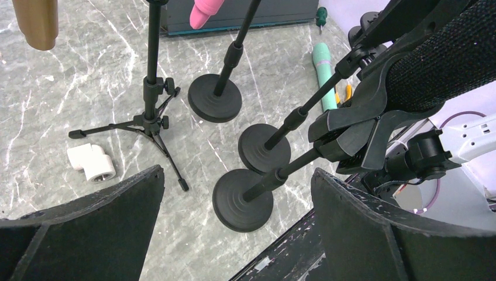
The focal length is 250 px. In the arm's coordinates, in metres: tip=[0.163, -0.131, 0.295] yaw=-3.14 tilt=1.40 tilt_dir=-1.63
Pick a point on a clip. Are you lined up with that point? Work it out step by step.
Clip: at (374, 126)
Going straight down, the gripper lands at: (178, 237)
Error right in the image ≈ 0.086 m
Error up in the image ≈ 0.035 m
Image right, in the arm's axes = (cos(yaw), sin(yaw)) = (cos(-3.14), sin(-3.14)) = (-1.000, -0.002)
Image up, in the arm's axes = (-sin(yaw), cos(yaw)) = (0.002, -1.000)
Move = error right × image right + error up × image up = 0.086 × (-1.000, -0.002) + 0.035 × (0.002, -1.000) = (-0.086, -0.035) m
New position = tip + move = (0.163, -0.131) + (-0.086, -0.035) = (0.077, -0.166) m
Length of the move = √((-0.086)² + (-0.035)²) = 0.093 m
Lined up (within 0.02 m)? 0.093 ≥ 0.02, so no
